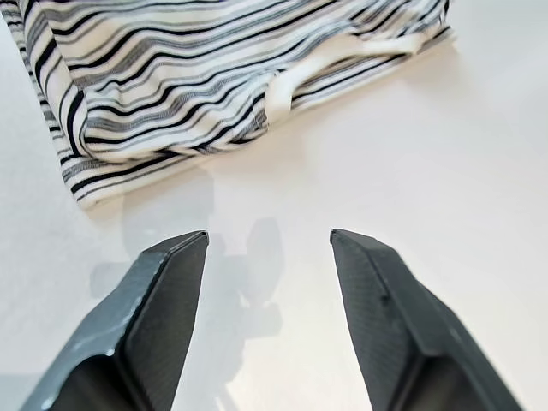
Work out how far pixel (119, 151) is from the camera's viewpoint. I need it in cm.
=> 15 cm
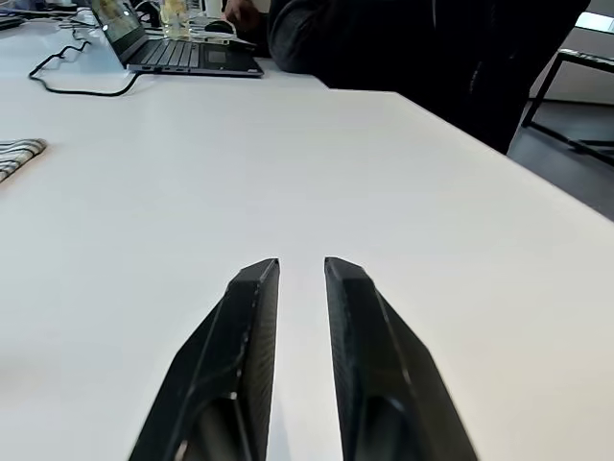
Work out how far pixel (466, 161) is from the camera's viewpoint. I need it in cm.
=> 37 cm
